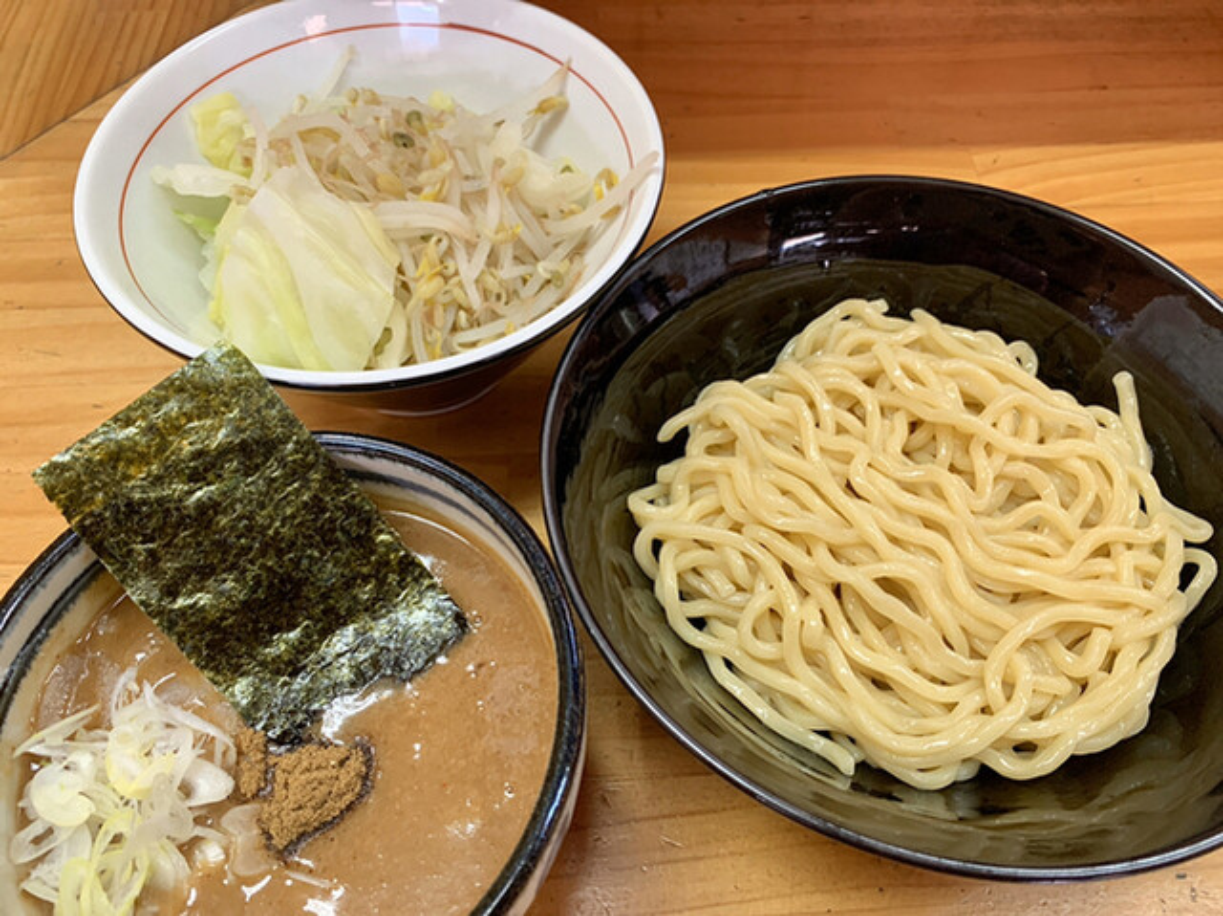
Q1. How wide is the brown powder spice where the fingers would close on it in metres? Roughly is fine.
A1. Approximately 0.03 metres.

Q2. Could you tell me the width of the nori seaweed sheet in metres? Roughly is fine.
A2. Approximately 0.06 metres.

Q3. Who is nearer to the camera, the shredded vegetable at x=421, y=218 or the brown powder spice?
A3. The brown powder spice.

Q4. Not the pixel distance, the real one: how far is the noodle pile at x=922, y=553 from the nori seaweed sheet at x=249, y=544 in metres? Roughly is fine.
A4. Approximately 0.18 metres.

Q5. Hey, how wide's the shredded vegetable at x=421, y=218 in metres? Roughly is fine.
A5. Approximately 0.14 metres.

